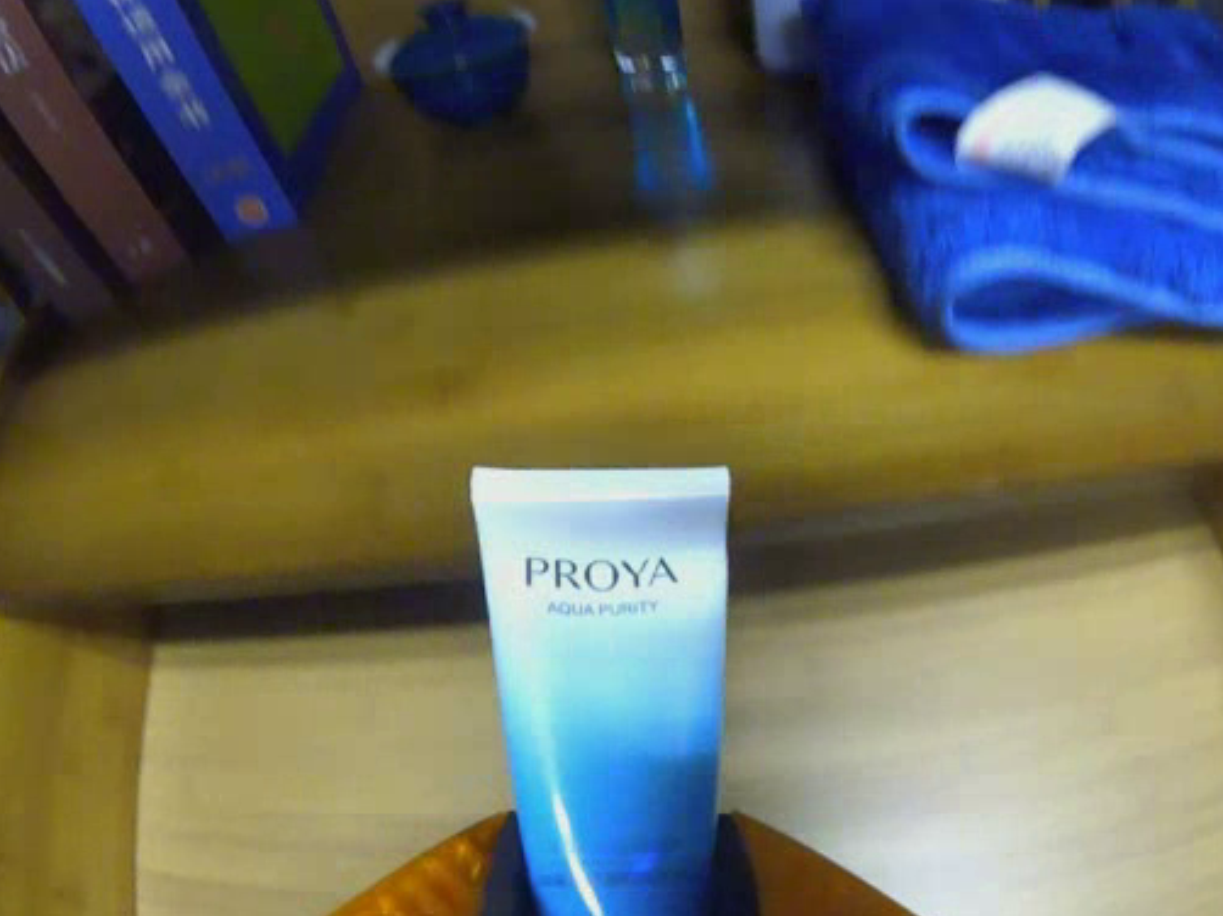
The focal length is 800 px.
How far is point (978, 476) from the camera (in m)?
0.195
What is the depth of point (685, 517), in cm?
11.4
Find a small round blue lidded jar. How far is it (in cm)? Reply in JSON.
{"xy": [461, 59], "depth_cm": 27.5}
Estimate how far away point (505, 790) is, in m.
0.283
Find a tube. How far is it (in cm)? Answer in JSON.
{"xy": [610, 715], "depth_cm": 12.0}
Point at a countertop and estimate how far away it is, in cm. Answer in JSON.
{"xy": [417, 383], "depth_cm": 23.9}
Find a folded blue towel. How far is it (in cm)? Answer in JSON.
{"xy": [1087, 176], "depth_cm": 17.1}
